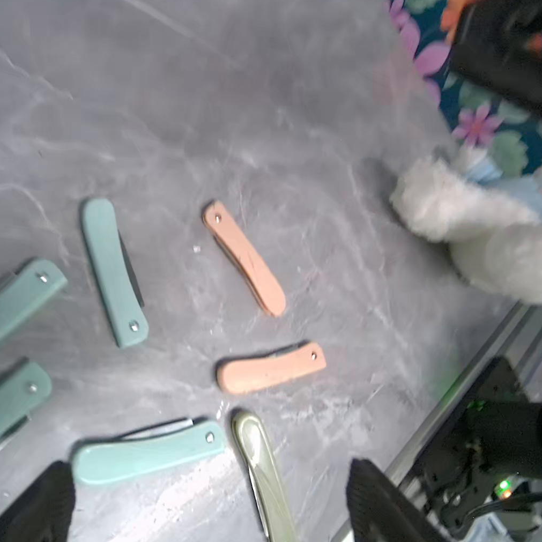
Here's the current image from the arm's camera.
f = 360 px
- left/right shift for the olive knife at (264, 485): Right by 0.03 m
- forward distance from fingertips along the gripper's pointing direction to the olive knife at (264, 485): 0.10 m
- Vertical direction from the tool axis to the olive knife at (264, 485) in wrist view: Down
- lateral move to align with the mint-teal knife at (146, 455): Left by 0.05 m
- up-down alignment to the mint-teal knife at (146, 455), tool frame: Down by 0.11 m
